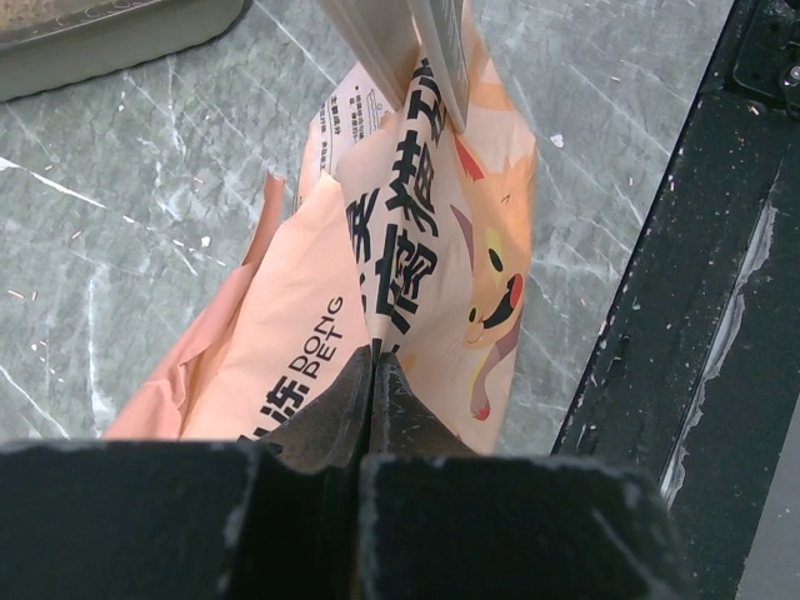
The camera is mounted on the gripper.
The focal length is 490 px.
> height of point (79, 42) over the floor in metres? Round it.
0.05 meters
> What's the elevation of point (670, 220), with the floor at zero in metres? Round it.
0.00 meters
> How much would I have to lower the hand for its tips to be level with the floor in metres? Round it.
0.15 meters
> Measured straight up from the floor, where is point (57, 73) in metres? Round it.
0.03 meters
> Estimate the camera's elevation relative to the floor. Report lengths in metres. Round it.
0.30 meters
